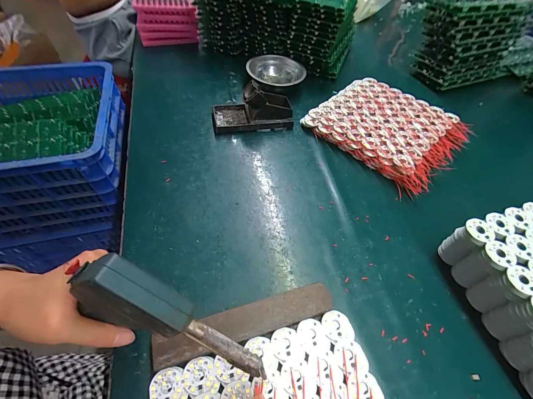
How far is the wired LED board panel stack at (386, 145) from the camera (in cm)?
51.6
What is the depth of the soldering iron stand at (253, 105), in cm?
49.7
